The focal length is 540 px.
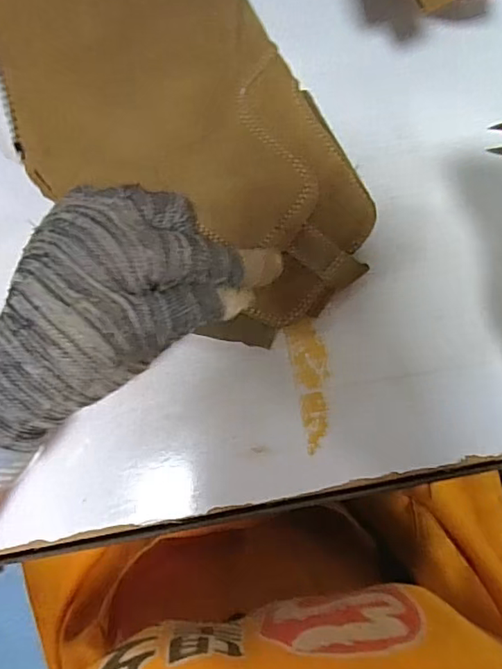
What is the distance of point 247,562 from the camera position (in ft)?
1.25

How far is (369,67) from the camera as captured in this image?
1.100 feet

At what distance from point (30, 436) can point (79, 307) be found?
6.4 centimetres

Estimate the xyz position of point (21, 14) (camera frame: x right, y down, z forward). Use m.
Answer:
(-0.100, -0.139, 0.226)

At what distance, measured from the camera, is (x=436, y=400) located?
308 millimetres

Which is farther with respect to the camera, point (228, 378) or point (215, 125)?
point (228, 378)

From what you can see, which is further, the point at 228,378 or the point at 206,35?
the point at 228,378

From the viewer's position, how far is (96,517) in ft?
0.97

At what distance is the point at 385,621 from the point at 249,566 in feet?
0.44

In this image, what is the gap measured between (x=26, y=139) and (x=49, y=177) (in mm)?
23

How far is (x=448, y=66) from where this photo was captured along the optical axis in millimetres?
335

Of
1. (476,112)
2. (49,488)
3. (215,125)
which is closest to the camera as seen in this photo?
(215,125)

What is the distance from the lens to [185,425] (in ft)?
0.99

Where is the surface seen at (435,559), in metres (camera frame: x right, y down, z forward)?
(0.128, 0.157, 0.395)

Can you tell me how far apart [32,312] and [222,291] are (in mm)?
89

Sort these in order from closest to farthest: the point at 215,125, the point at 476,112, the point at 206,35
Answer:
the point at 206,35
the point at 215,125
the point at 476,112

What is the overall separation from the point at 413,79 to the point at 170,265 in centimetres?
20.9

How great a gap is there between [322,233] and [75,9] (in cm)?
15.3

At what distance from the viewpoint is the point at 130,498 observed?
0.975 feet

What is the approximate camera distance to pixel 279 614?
28.7 centimetres

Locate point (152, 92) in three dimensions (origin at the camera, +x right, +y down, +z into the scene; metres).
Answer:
(-0.045, -0.111, 0.241)

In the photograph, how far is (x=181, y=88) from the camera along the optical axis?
0.788ft

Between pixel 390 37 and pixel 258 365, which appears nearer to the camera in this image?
pixel 258 365
